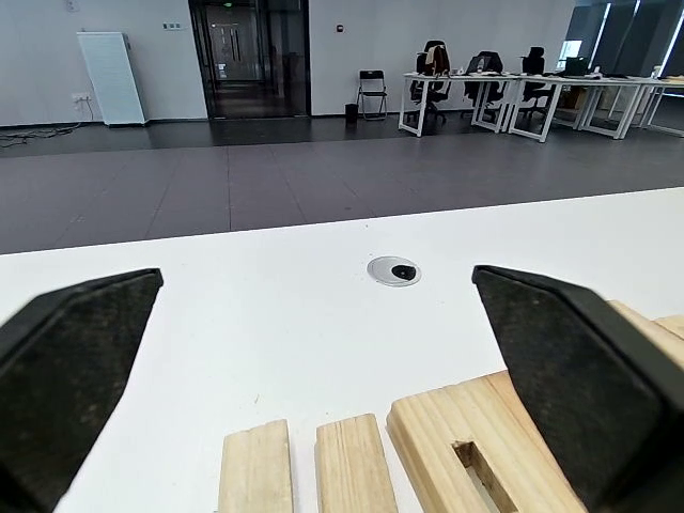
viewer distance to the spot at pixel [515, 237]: 0.454 m
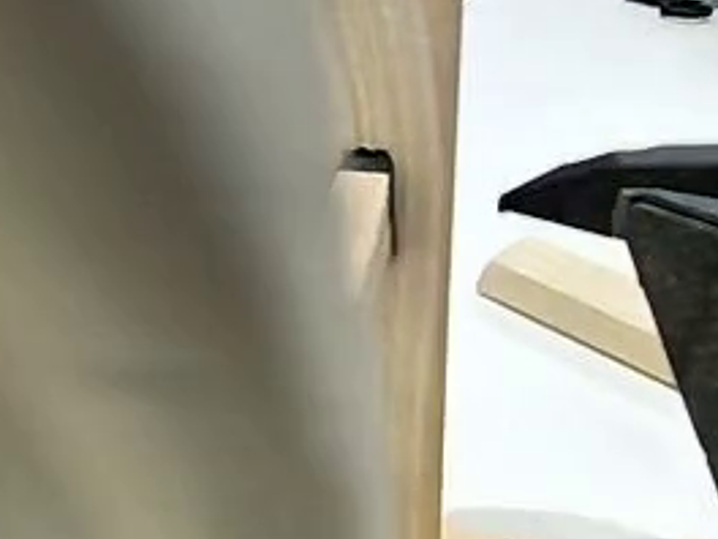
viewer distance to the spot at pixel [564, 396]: 0.360 m
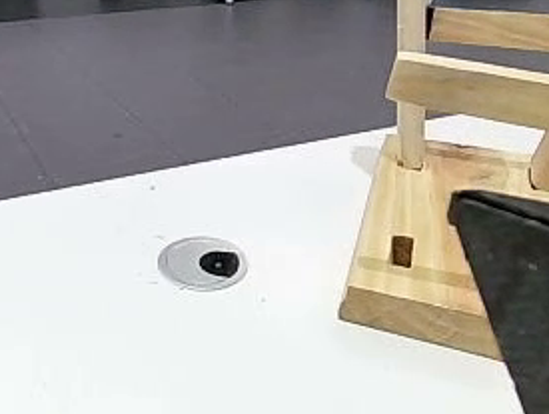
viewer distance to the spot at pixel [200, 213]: 0.469 m
